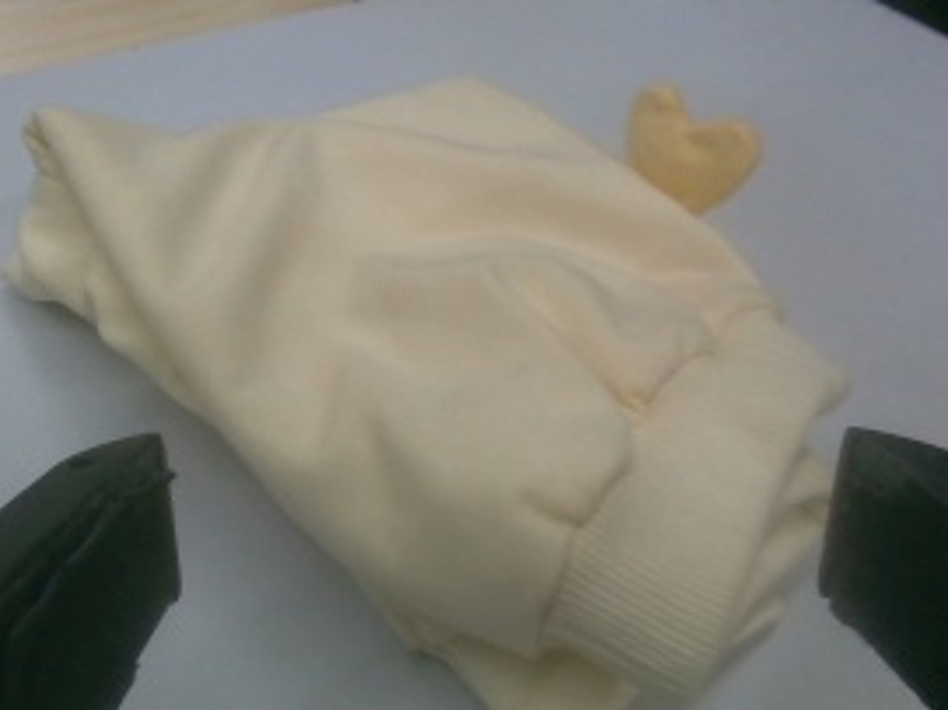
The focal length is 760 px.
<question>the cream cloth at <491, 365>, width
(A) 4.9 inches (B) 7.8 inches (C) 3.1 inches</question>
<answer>(B) 7.8 inches</answer>
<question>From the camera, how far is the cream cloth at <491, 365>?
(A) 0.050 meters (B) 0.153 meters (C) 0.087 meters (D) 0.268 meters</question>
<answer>(B) 0.153 meters</answer>
